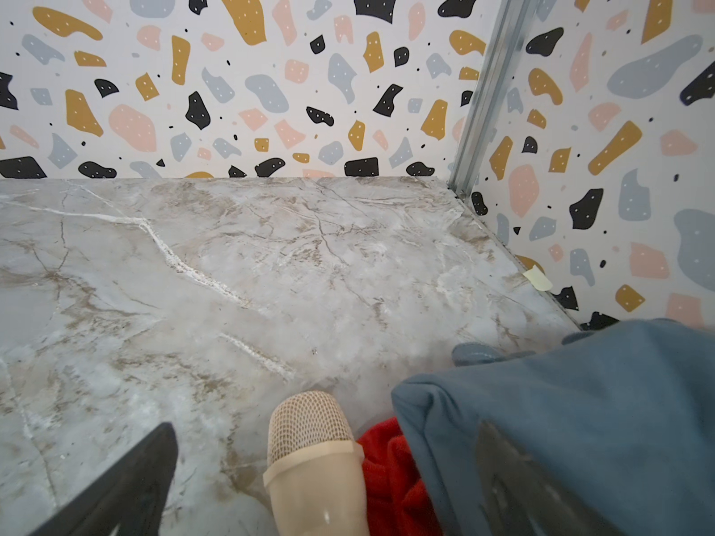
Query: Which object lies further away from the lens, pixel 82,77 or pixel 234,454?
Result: Pixel 82,77.
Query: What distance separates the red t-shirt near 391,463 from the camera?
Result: 6 inches.
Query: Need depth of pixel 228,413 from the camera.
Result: 7 inches.
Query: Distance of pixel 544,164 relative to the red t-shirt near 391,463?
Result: 15 inches.
